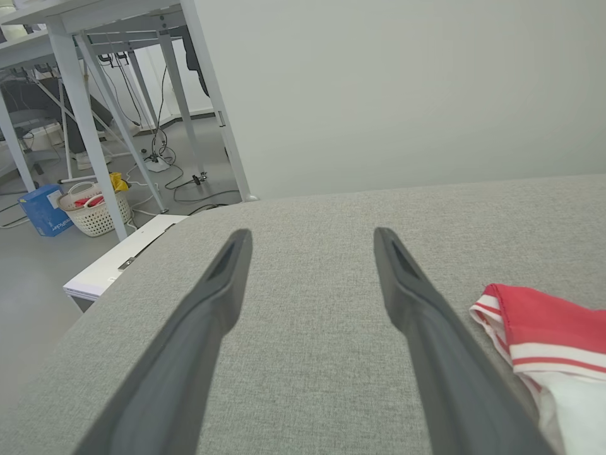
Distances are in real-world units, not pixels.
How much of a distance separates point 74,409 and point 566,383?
345mm

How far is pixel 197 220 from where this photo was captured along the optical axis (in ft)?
1.582

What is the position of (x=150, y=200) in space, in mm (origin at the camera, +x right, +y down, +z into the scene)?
(-764, -139, 1519)

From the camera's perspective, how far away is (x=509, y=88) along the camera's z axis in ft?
1.671

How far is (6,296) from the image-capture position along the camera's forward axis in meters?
1.158

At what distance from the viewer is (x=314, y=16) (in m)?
0.516

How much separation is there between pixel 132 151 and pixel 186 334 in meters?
1.424

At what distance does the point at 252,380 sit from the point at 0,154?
3.373m

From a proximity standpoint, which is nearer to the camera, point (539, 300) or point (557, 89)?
point (539, 300)

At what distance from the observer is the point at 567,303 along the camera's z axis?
0.700 feet

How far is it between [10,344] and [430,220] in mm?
1282

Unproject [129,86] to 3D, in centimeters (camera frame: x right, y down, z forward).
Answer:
(-129.3, -105.1, 220.1)

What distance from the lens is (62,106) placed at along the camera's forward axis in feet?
6.375

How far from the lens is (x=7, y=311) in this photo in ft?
3.537

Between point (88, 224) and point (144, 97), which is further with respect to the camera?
point (144, 97)

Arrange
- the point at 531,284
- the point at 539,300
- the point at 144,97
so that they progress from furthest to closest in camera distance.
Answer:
the point at 144,97 → the point at 531,284 → the point at 539,300

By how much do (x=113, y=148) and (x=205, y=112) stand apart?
81.0cm

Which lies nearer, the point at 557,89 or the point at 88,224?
the point at 557,89

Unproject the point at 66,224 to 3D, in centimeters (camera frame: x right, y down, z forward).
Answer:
(-118.0, -1.4, 149.1)

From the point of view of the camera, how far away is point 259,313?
27.9cm

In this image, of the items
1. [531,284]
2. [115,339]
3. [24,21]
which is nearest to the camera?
[531,284]

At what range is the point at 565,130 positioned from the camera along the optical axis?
1.722 ft

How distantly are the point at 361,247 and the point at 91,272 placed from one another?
29.49 inches
